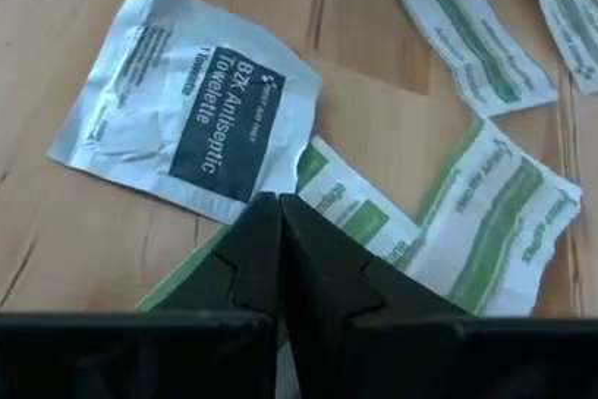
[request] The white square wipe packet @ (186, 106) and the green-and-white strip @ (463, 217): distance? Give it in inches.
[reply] 2.9 inches.
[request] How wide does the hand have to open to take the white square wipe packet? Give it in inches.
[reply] 2.1 inches.
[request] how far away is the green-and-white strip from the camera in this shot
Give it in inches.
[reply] 4.7 inches.
